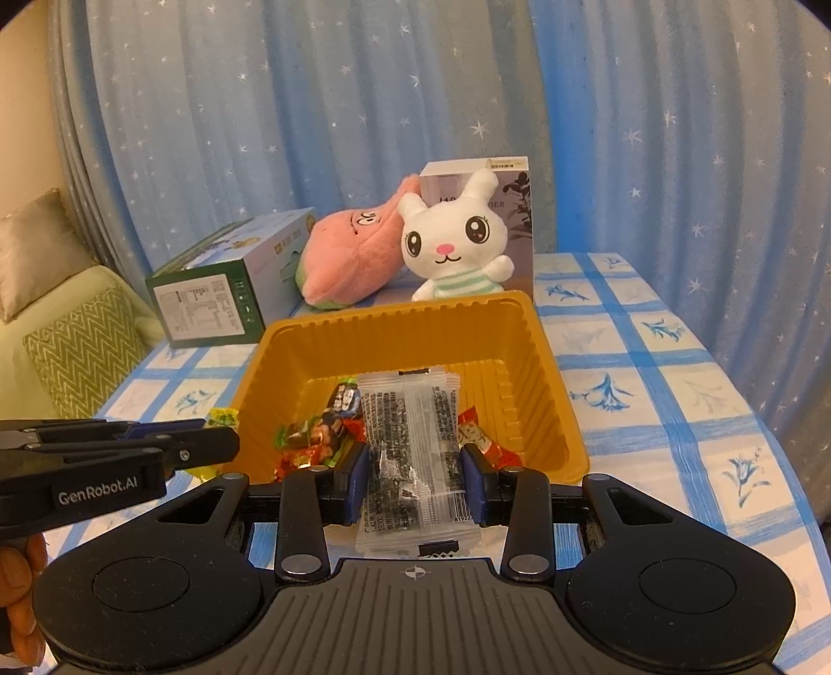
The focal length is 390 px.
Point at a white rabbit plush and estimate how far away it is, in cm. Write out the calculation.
Position in the image: (454, 242)
Opposite edges: (401, 246), (506, 227)
Size in the image = √((506 - 401)² + (246 - 227)²) = 107 px
Real size ≈ 11.9 cm
Distance = focal length · real size / size in the image = 390 · 11.9 / 107 = 43.4 cm
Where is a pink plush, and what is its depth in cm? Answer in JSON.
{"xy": [350, 256], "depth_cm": 49.9}
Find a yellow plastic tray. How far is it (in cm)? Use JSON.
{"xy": [492, 340], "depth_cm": 38.6}
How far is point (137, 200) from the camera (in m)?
0.962
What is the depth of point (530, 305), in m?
0.352
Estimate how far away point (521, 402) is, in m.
0.333
